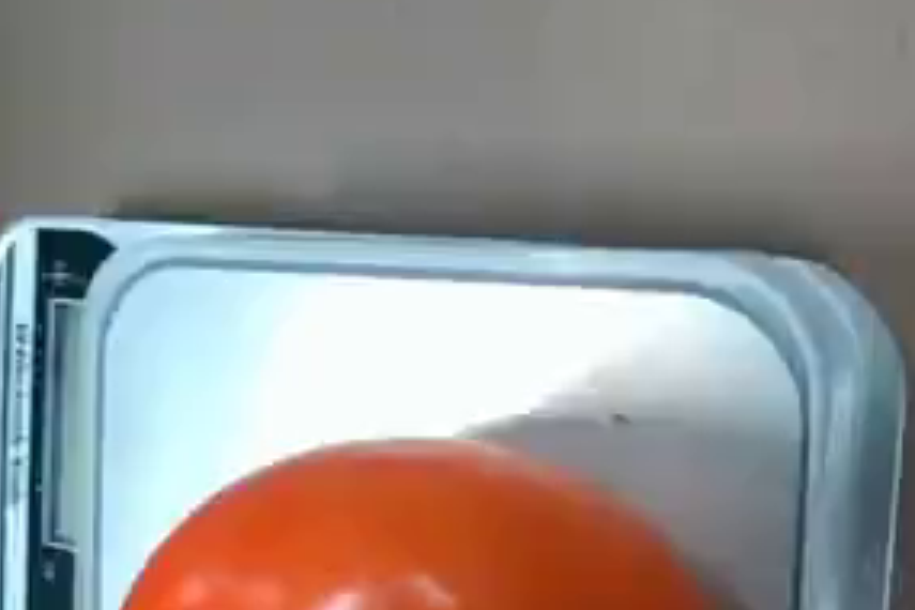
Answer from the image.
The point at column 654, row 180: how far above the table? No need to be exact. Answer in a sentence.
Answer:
Its height is 0cm.
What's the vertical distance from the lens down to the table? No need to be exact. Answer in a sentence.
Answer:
It's 21cm up.
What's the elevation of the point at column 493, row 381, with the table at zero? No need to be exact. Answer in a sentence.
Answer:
Its height is 4cm.
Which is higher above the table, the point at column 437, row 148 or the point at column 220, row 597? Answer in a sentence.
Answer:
The point at column 220, row 597 is higher.
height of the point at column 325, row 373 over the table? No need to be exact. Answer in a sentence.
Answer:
Its height is 4cm.
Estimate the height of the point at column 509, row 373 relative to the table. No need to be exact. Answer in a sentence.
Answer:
Its height is 4cm.
